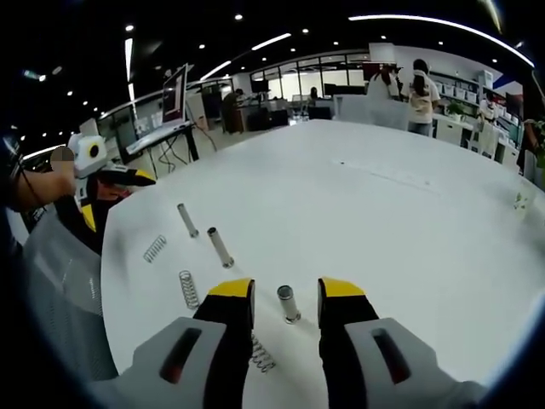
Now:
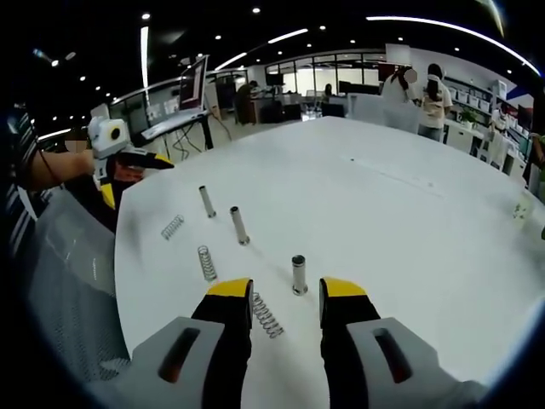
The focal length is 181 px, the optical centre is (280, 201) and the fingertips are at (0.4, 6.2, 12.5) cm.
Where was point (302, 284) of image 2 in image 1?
[294, 311]
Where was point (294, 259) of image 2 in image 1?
[280, 291]
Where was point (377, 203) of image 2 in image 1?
[371, 208]
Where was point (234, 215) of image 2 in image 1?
[213, 236]
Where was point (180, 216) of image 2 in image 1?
[161, 236]
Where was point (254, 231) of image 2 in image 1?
[238, 251]
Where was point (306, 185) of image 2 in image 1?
[294, 194]
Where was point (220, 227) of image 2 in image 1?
[203, 248]
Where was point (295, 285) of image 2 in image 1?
[286, 313]
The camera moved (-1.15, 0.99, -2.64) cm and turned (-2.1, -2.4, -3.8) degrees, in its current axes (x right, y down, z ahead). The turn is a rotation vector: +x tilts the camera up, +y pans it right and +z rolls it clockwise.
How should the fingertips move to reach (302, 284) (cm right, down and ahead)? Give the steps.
Same point in image 1: (294, 311)
Lens distortion: too large to triangulate
Depth ~ 16.3 cm
Right of the camera ~ 2.2 cm
Down from the camera ~ 8.1 cm
From the fingertips = (right, down, depth) - fingertips = (2.2, 8.1, 16.3) - (0.4, 6.2, 12.5) = (1.8, 1.9, 3.8) cm
Between the fingers? no
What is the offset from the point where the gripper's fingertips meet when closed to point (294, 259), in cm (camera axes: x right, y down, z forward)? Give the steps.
Same point in image 1: (280, 291)
Lens distortion: too large to triangulate
Depth ~ 14.7 cm
Right of the camera ~ 1.2 cm
Down from the camera ~ 4.9 cm
From the fingertips = (right, down, depth) - fingertips = (1.2, 4.9, 14.7) - (0.4, 6.2, 12.5) = (0.8, -1.3, 2.2) cm
Between the fingers? no
